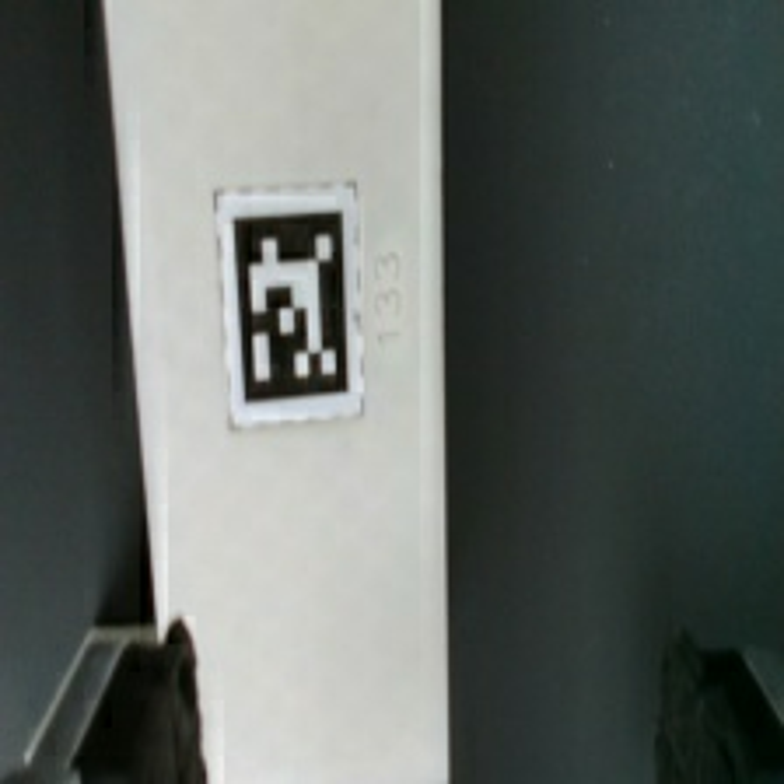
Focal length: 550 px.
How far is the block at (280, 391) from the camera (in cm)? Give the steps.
Real size ≈ 5.6 cm
Edges: (143, 393), (440, 389)
Size in pixels = √((440 − 143)² + (393 − 389)²) = 297 px
Depth = focal length × real size / size in pixels = 550 × 5.6 / 297 = 10.4 cm
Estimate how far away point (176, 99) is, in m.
0.097
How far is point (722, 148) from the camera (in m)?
0.139
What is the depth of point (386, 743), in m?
0.117
